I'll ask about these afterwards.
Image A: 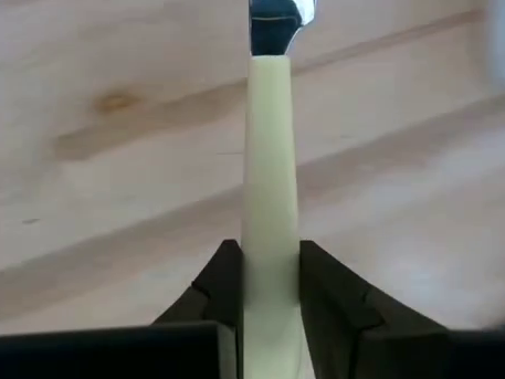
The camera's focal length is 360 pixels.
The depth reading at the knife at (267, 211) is 91 millimetres.
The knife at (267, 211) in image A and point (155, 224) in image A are 91 millimetres apart.
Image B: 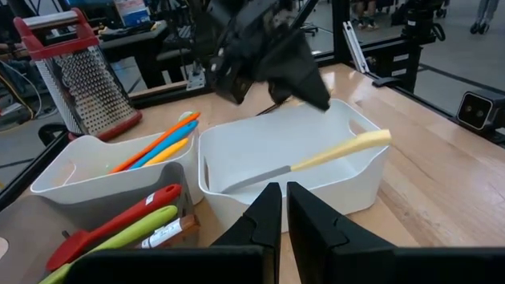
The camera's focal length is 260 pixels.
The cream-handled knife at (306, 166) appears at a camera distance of 286 millimetres.
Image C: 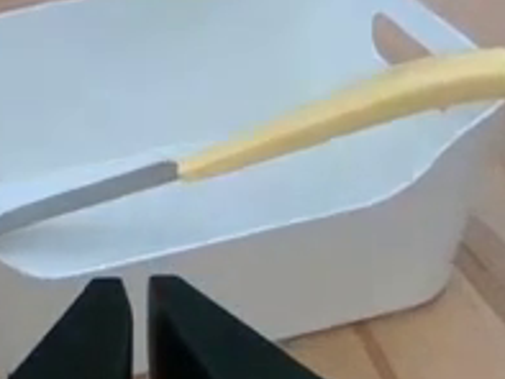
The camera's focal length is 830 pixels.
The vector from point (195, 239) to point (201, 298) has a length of 237 millimetres.
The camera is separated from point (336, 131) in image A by 176 millimetres.
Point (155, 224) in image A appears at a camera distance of 167 millimetres.
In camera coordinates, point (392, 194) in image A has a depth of 202 millimetres.
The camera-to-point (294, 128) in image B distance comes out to 366 millimetres.
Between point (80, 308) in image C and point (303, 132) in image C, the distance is 190 millimetres.
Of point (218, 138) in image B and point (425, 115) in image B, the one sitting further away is point (425, 115) in image B.
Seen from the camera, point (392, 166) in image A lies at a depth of 195 millimetres.
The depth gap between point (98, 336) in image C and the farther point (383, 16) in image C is 248 millimetres.
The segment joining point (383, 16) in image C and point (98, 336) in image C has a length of 268 millimetres.
